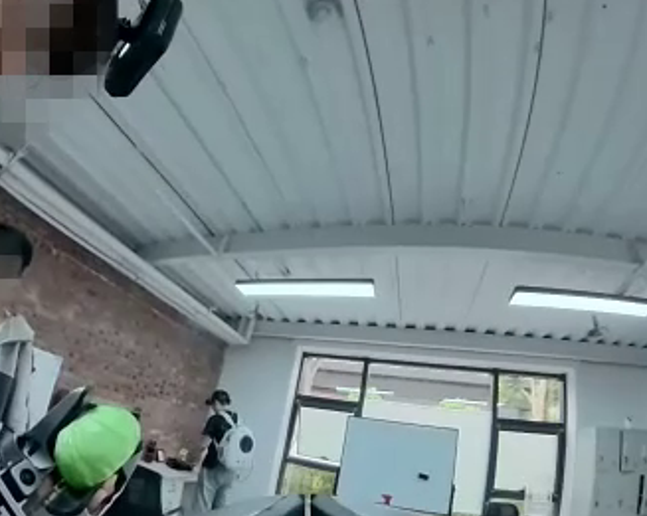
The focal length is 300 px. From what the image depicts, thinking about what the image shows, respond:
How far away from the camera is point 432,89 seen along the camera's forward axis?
1386 millimetres

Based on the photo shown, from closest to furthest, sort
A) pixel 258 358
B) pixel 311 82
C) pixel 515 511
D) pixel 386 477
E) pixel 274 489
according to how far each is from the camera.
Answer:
pixel 311 82
pixel 515 511
pixel 386 477
pixel 274 489
pixel 258 358

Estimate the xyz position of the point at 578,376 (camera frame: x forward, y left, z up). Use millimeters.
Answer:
(2829, -3115, -1187)

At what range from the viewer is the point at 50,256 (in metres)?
1.962

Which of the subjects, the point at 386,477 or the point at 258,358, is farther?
the point at 258,358

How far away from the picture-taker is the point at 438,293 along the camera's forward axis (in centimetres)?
283.8

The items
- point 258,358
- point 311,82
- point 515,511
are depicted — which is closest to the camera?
point 311,82

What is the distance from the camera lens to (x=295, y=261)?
9.185 ft

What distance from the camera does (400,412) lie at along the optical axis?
11.096ft

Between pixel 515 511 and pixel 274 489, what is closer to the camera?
pixel 515 511

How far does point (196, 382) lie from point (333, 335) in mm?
1938

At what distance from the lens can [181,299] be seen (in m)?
2.910

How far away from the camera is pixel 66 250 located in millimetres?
2111

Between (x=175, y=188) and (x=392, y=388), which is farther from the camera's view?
(x=392, y=388)

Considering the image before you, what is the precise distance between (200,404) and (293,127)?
11.582 feet

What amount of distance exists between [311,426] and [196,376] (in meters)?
1.698

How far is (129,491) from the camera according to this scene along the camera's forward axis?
1.322 m

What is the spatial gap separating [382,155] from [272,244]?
3.487 ft

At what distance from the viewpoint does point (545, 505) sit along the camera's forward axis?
1.887 meters

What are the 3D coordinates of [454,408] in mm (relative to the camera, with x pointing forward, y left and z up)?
(3254, -1678, -1777)

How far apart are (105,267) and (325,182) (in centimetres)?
215.9

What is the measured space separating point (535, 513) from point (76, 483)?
3606mm

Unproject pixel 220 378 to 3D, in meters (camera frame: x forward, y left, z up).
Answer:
(3.968, 1.522, -1.713)
